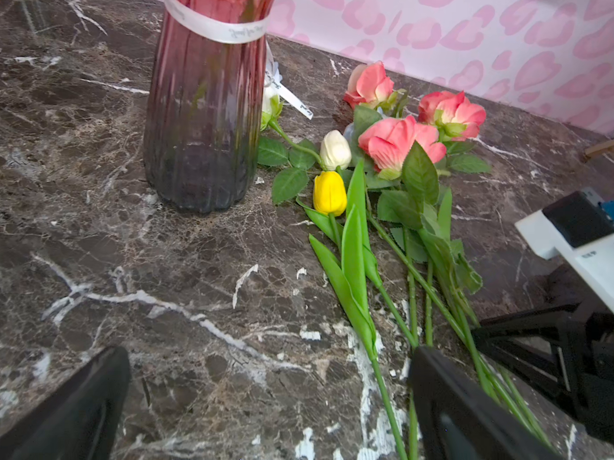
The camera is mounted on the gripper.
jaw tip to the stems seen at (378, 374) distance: 0.187 m
